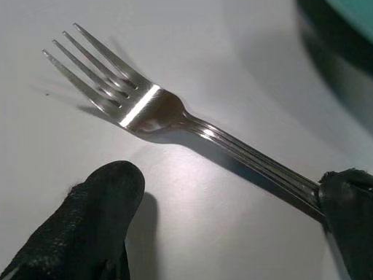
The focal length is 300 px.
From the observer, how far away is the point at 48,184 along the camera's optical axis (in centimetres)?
11.6

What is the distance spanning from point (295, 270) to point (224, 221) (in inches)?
1.12

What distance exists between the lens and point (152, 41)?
0.138 metres

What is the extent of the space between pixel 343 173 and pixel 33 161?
114 millimetres

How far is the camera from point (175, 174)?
0.114 meters

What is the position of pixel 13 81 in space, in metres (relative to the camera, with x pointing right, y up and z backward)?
(-0.076, 0.026, -0.137)

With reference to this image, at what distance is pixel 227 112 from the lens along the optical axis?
0.395 ft

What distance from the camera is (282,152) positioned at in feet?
0.364

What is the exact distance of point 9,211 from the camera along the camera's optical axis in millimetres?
113

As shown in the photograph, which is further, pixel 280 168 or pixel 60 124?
pixel 60 124

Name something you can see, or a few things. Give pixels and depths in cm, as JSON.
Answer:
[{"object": "fork", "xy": [189, 127], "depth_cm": 11.0}]

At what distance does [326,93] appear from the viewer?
117 millimetres

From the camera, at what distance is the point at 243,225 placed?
103 mm

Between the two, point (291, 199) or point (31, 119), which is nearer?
point (291, 199)

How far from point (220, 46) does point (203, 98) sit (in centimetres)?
2.7

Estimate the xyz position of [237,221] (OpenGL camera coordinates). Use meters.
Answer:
(0.018, -0.029, -0.104)

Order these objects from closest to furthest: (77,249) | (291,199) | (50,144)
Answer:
(77,249)
(291,199)
(50,144)
